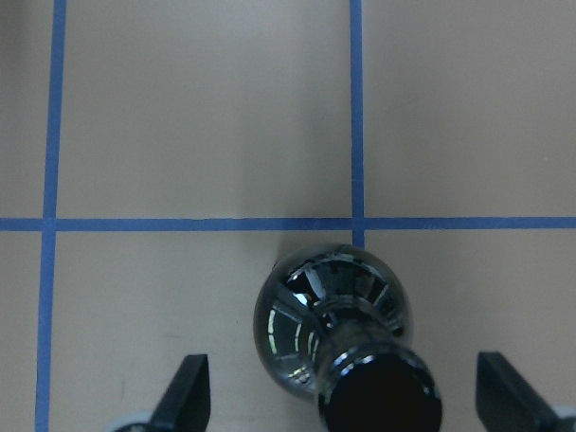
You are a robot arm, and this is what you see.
How far left or right should I steer the arm to line up with the wine at (327, 317)? Left 5 millimeters
